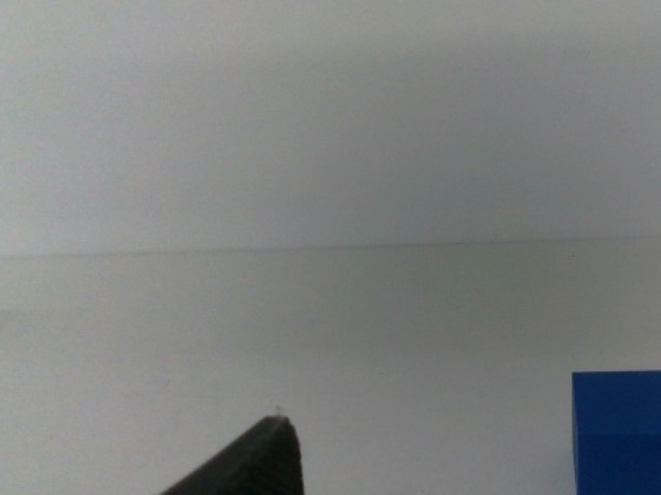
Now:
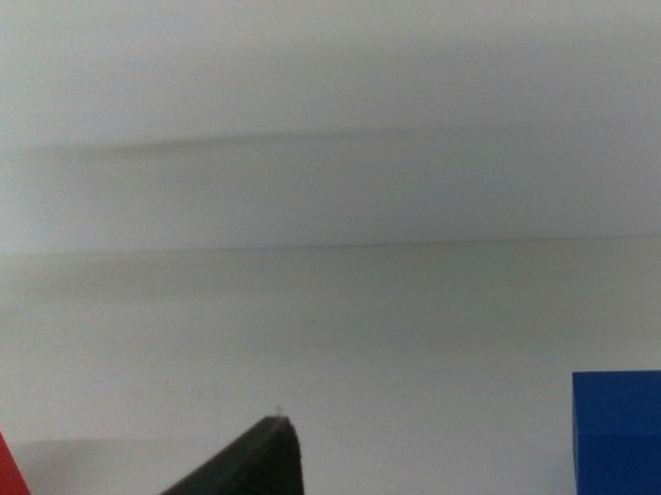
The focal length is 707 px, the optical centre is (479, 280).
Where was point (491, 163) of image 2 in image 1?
[490, 164]
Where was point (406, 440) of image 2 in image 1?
[405, 441]
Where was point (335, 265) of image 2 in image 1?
[335, 266]
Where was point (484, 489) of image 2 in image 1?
[484, 489]
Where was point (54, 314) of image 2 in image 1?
[52, 315]
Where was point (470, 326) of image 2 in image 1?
[470, 327]
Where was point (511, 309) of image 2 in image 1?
[510, 309]
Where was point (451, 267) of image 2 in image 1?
[451, 267]
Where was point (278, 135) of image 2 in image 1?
[277, 136]
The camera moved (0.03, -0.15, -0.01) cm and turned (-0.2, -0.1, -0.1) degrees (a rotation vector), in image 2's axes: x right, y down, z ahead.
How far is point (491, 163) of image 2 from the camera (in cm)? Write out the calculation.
In image 1: (490, 164)
Lens distortion: small
Corrected for the turn = (490, 164) rotated by (0.2, 0.1, 0.1) degrees = (491, 161)
Parallax in y = 161 − 163 = -2 px, too small to triangulate
Depth by eye ≈ 62.7 cm
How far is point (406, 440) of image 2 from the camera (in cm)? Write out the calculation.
In image 1: (405, 441)
Lens distortion: small
Corrected for the turn = (405, 441) rotated by (0.2, 0.1, 0.1) degrees = (406, 438)
Parallax in y = 438 − 440 = -2 px, too small to triangulate
Depth by eye ≈ 40.7 cm
